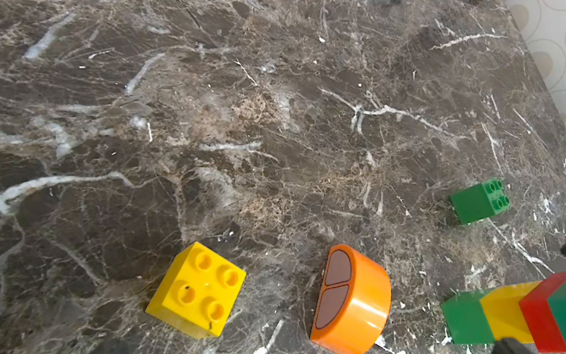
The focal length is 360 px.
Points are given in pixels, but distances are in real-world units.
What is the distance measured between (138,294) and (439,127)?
1.141ft

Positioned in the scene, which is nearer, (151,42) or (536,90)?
(151,42)

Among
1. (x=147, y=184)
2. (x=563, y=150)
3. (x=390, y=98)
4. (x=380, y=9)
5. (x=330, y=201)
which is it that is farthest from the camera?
(x=563, y=150)

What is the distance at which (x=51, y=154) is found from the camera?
0.203 meters

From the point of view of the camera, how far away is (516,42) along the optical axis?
630mm

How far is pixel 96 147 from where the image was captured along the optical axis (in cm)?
21.5

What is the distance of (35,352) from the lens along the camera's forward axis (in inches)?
6.90

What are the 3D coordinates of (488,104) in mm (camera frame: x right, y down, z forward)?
(292, -96, 487)

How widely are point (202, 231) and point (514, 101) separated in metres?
0.533

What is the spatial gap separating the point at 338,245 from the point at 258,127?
0.333 feet

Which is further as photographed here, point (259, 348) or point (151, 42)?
point (151, 42)

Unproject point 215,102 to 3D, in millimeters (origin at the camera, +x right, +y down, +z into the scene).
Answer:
(-48, -51, 265)

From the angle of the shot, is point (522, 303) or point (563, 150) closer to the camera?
point (522, 303)

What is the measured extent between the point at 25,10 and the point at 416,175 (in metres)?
0.330

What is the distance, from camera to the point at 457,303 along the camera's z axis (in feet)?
0.988

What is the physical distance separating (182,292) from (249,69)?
0.176 m

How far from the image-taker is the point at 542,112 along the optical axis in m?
0.580

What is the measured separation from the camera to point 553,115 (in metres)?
0.604

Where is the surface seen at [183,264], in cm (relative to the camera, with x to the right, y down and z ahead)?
(-4.7, 3.9, 18.1)

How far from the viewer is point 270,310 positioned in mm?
236

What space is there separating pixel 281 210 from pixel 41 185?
0.142 meters

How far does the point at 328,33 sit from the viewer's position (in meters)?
0.359

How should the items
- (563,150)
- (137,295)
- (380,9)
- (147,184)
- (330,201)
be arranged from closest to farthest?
(137,295) → (147,184) → (330,201) → (380,9) → (563,150)
